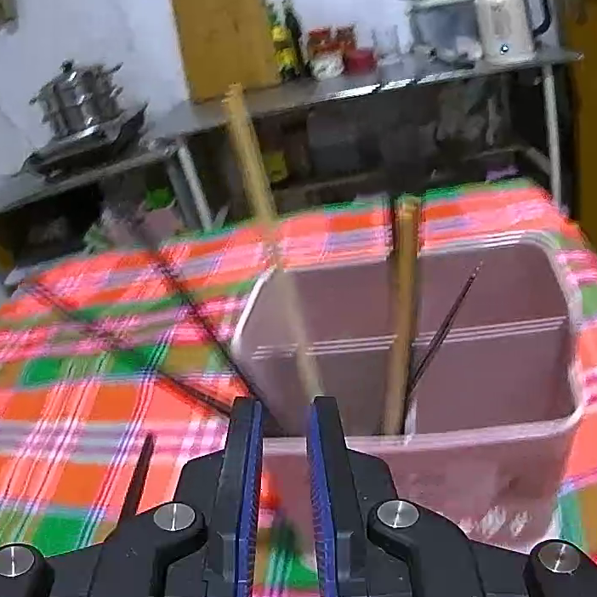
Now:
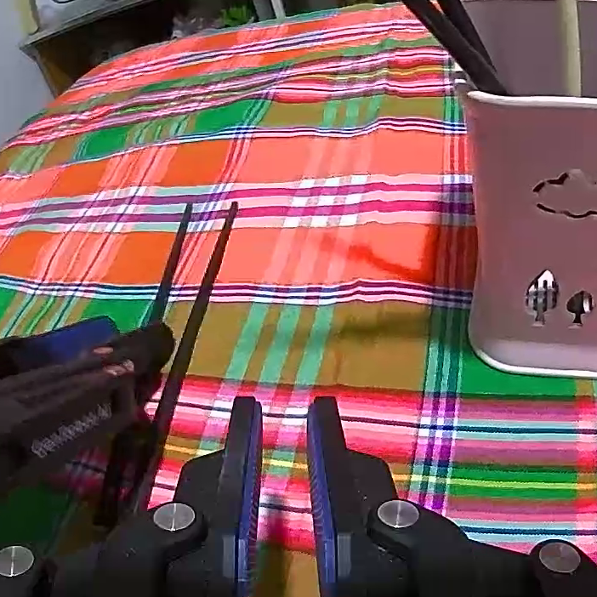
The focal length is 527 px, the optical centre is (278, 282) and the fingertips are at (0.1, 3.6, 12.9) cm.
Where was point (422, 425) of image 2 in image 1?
out of view
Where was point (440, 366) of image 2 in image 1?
[275, 569]
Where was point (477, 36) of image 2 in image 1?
[257, 382]
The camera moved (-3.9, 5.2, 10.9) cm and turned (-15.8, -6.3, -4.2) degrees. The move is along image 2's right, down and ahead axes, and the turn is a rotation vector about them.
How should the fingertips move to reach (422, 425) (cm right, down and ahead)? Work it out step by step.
Match in image 1: out of view, so can't triangulate
Depth ≈ 17.6 cm
Right of the camera ≈ 5.1 cm
Down from the camera ≈ 5.1 cm
From the fingertips = (right, down, depth) - fingertips = (5.1, 5.1, 17.6) - (0.1, 3.6, 12.9) = (5.0, 1.5, 4.7) cm
If I closed now, would that point be between the fingertips? no
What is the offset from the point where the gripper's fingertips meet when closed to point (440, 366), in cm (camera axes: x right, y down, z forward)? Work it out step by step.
Match in image 1: (275, 569)
Lens distortion: too large to triangulate
Depth ≈ 19.1 cm
Right of the camera ≈ 6.1 cm
Down from the camera ≈ 3.2 cm
From the fingertips = (right, down, depth) - fingertips = (6.1, 3.2, 19.1) - (0.1, 3.6, 12.9) = (6.0, -0.4, 6.2) cm
If I closed now, would that point be between the fingertips? no
